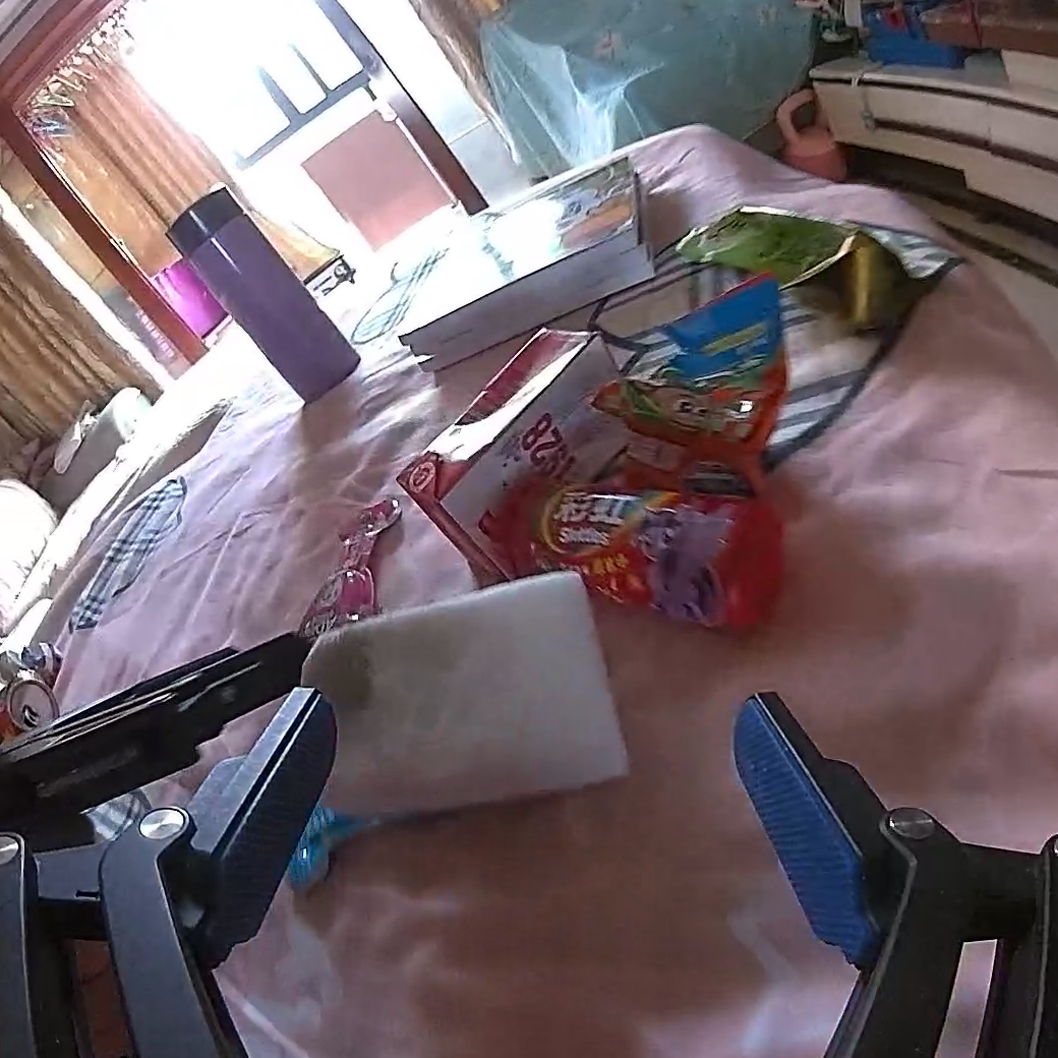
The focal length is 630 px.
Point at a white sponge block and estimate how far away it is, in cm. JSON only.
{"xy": [478, 691], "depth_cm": 14.2}
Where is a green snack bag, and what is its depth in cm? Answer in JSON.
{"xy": [804, 248], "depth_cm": 21.1}
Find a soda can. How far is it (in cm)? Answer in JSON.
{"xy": [27, 702], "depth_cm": 37.7}
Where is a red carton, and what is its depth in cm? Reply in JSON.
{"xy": [507, 442], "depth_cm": 20.5}
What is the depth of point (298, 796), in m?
0.094
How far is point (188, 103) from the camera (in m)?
2.581
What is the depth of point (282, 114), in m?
2.848
